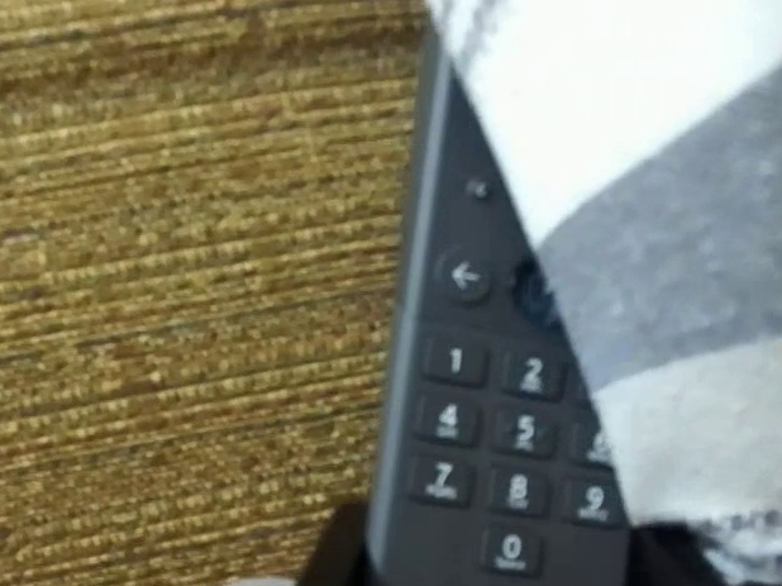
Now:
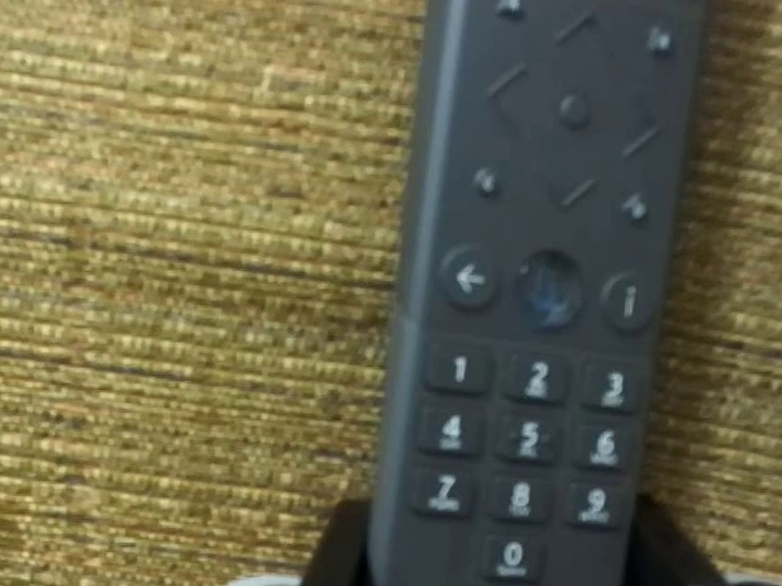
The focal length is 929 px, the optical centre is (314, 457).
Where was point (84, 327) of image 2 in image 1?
out of view
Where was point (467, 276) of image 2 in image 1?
moved
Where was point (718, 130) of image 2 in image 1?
out of view
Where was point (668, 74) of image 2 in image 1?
out of view
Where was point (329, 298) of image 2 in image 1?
out of view
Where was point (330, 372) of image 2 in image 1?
out of view
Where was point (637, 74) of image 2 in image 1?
out of view
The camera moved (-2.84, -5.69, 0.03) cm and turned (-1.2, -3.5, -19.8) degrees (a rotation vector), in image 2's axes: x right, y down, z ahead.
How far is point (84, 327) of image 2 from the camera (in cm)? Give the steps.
Same point in image 1: out of view, so can't triangulate
Estimated depth ≈ 16.4 cm
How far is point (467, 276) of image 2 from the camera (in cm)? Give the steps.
Same point in image 1: it moved, so can't triangulate
Estimated depth ≈ 13.9 cm
